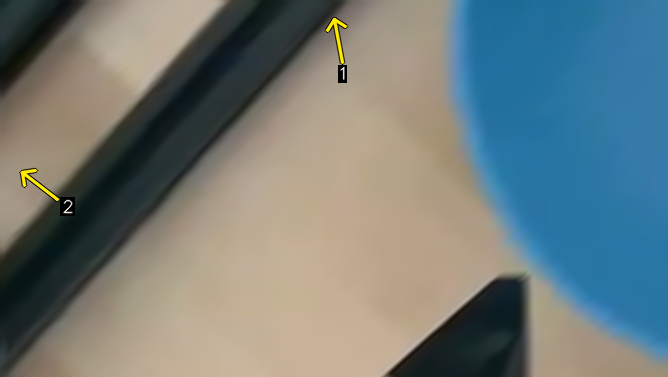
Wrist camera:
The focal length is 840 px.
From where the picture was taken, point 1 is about 9.8 inches away.
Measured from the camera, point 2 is 10.4 inches away.
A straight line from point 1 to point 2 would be 3.9 inches long.
